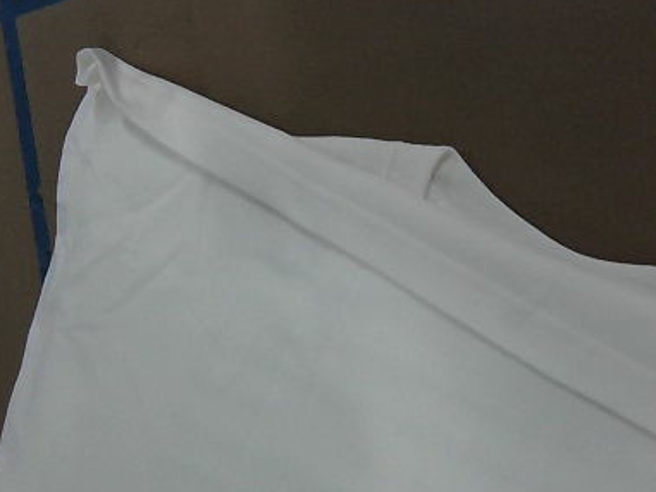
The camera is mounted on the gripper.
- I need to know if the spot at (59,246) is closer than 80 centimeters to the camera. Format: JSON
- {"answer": true}
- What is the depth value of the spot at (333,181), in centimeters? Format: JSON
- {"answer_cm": 37.5}
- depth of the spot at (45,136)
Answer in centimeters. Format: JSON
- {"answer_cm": 43.9}
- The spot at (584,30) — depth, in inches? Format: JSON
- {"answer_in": 13.2}
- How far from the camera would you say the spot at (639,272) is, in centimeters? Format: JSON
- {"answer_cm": 32.8}
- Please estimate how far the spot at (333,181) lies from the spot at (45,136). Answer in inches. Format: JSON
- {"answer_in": 6.7}
